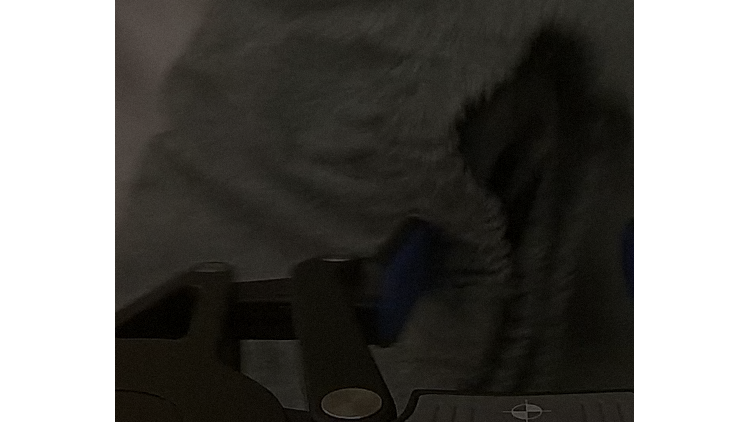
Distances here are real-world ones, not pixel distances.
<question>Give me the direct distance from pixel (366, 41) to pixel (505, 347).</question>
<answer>Approximately 9.7 cm.</answer>
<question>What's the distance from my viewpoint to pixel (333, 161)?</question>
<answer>The camera is 16.6 cm from pixel (333, 161).</answer>
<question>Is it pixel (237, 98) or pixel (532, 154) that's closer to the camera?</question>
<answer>Pixel (532, 154) is in front.</answer>
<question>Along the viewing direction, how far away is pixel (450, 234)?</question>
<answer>14.0 cm or so.</answer>
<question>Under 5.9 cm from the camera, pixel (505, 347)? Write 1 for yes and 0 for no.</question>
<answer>0</answer>
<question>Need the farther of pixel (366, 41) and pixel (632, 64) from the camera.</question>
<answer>Pixel (632, 64) lies farther out.</answer>
